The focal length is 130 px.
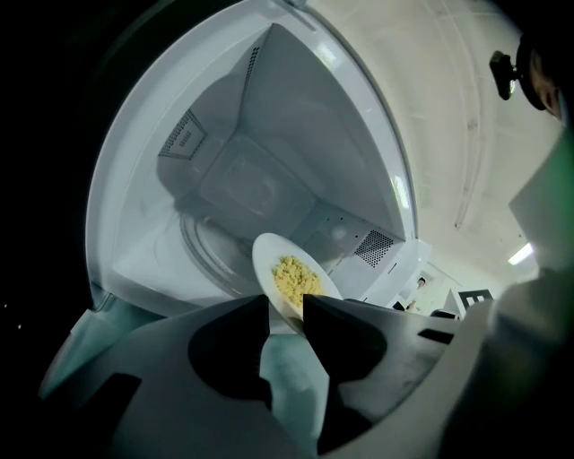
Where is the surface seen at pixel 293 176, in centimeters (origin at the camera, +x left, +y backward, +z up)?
(-2.0, -34.1, 13.9)

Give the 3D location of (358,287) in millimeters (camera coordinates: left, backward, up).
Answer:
(-121, -201, -98)

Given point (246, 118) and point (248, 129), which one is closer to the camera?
point (246, 118)

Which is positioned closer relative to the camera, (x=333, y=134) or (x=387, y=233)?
(x=333, y=134)

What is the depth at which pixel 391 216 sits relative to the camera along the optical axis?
15.5 centimetres

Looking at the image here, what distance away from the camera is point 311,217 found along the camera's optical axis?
377 mm

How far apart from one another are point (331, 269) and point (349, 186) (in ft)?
0.520

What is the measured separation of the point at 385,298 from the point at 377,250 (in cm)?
8.8

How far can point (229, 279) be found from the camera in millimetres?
130

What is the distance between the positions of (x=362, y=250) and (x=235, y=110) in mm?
302

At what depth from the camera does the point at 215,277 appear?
119mm

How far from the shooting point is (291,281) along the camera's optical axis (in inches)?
4.84

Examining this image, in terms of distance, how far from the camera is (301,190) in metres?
0.366

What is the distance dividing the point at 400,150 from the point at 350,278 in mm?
205

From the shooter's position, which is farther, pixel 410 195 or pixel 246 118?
pixel 246 118

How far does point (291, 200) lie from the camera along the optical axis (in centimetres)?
37.2

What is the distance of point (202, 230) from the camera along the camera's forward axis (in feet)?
0.556

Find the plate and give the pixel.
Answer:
(266,261)
